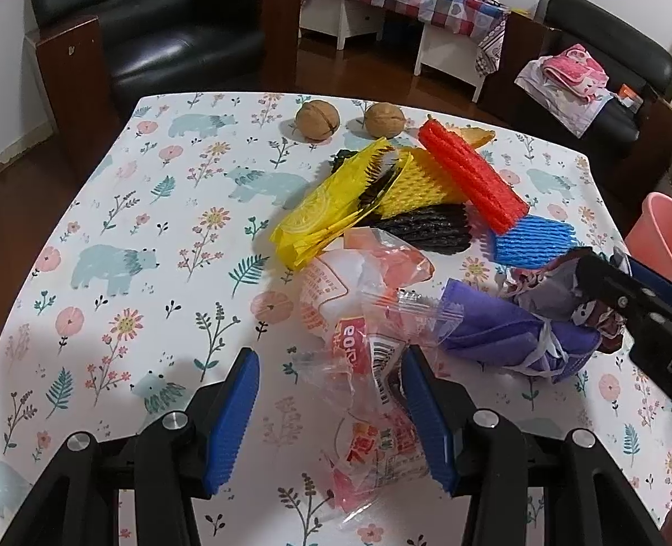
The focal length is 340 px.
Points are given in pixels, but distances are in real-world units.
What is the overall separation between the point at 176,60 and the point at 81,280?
0.932 meters

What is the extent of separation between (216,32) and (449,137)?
1.088 meters

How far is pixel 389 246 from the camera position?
0.179 metres

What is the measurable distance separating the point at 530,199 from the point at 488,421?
264mm

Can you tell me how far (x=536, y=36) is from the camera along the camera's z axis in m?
1.004

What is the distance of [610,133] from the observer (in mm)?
1006

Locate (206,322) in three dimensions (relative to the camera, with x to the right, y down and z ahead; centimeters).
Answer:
(-7.0, 2.7, 17.8)

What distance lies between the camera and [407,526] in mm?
125

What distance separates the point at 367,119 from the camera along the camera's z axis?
28.3 centimetres

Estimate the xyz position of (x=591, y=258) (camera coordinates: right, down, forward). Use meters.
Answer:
(0.127, -0.007, 0.138)

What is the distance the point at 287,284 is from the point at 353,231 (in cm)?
4.9

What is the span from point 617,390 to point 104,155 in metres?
1.156

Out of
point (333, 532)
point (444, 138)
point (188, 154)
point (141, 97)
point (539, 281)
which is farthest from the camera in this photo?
point (141, 97)

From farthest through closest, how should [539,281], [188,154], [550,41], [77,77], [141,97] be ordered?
[550,41] > [141,97] > [77,77] > [188,154] > [539,281]

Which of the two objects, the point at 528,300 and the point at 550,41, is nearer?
the point at 528,300

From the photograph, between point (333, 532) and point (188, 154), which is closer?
point (333, 532)

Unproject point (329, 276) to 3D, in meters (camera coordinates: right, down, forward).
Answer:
(-0.003, 0.002, 0.158)

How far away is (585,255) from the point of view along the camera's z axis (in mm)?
144

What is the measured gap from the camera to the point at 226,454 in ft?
0.255

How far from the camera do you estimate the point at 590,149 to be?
1.123 m

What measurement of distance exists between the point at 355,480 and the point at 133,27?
4.716 feet

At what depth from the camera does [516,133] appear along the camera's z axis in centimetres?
31.9

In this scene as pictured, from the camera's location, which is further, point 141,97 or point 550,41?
point 550,41
